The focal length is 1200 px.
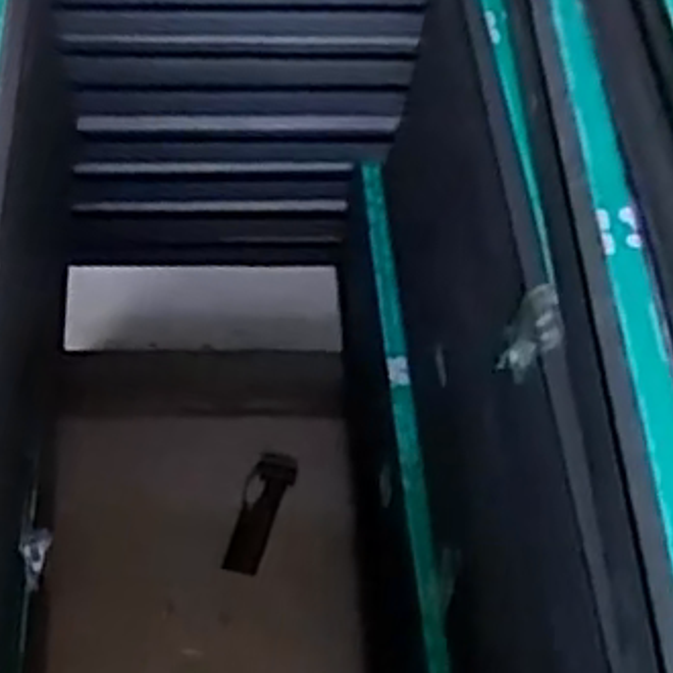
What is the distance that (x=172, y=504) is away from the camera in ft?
4.529

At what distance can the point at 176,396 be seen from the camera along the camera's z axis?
4.673ft

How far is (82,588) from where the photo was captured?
4.322 ft

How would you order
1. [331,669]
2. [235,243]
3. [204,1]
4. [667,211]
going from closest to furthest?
[667,211] → [204,1] → [331,669] → [235,243]

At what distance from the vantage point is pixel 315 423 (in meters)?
1.416

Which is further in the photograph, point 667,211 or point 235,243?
point 235,243

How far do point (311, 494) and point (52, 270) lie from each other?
413 mm

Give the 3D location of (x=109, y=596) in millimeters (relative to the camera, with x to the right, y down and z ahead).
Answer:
(-253, 289, 1318)

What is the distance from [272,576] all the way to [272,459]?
0.444 ft

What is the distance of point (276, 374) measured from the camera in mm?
1420

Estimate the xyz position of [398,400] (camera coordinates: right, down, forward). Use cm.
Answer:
(5.9, 6.3, 118.9)

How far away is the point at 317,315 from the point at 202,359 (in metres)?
0.199

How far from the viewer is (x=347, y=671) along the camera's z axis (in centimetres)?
129.2

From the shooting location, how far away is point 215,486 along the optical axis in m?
1.393

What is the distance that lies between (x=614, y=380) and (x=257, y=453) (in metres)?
0.766

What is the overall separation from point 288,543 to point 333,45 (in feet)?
1.803

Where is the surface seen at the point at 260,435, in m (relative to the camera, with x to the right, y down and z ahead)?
(-0.091, 0.116, 1.415)

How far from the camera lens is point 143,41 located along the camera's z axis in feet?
3.851

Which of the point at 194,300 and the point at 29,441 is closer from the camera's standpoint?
the point at 29,441

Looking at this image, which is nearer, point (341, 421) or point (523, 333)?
point (523, 333)

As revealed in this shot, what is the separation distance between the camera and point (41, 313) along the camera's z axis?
146.7cm

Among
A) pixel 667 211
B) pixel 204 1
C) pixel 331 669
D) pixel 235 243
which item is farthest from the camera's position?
pixel 235 243

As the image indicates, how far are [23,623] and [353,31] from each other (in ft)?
2.103
